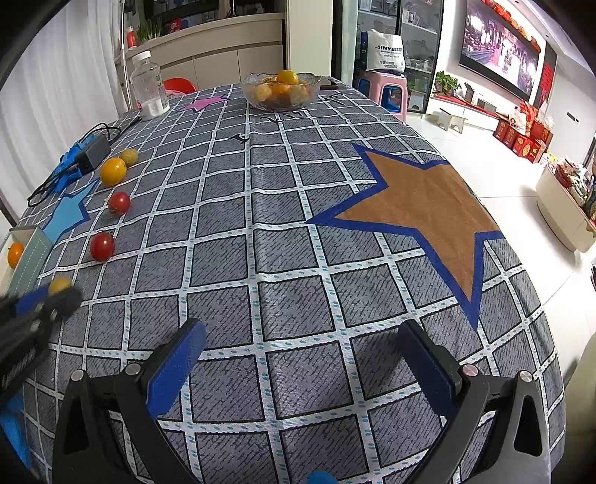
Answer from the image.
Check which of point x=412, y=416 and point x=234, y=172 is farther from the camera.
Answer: point x=234, y=172
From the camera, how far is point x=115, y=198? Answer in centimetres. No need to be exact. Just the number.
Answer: 16
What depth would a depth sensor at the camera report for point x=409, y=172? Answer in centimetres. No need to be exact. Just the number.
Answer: 19
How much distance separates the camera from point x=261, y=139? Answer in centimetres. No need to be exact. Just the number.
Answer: 23
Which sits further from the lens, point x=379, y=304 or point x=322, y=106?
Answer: point x=322, y=106
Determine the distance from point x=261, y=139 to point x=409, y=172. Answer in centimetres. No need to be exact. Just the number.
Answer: 16
